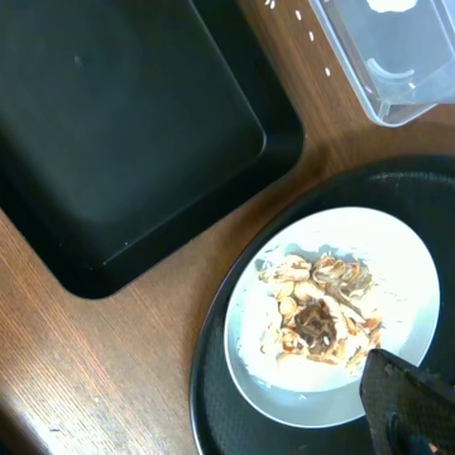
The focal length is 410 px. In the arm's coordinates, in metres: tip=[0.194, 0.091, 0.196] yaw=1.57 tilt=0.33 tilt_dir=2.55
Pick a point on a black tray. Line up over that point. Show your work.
Black tray: pixel (108, 106)
Going straight down, the gripper lands at: (112, 222)
Offset right in the picture ≈ -0.002 m
Offset up in the picture ≈ 0.081 m
Picture right, in the arm's axes = (cos(yaw), sin(yaw)) = (cos(1.57), sin(1.57)) = (0.001, 1.000)
Picture up, in the arm's axes = (-sin(yaw), cos(yaw)) = (-1.000, 0.001)
Move = offset right × picture right + offset up × picture up = -0.002 × (0.001, 1.000) + 0.081 × (-1.000, 0.001) = (-0.081, -0.002) m
Target = tip + move = (0.194, 0.091) + (-0.081, -0.002) = (0.113, 0.089) m
Length of the move = √((-0.081)² + (-0.002)²) = 0.081 m
Lined up already (within 0.02 m)? 0.081 ≥ 0.02, so no
